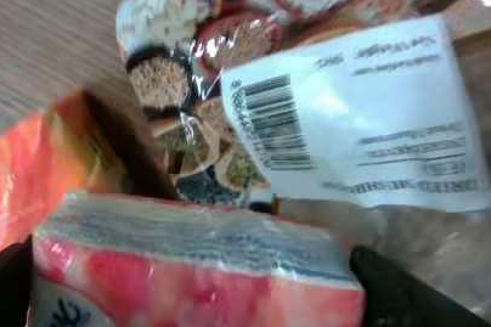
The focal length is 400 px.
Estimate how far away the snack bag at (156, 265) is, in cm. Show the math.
Real span ≈ 6.3 cm
Opposite edges: (35, 265), (345, 265)
Apparent span = 345 − 35 = 310 px
Depth = focal length × real span / apparent span = 400 × 6.3 / 310 = 8.1 cm
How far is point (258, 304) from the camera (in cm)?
7.3
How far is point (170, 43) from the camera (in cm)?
10.3
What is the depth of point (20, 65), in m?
0.132
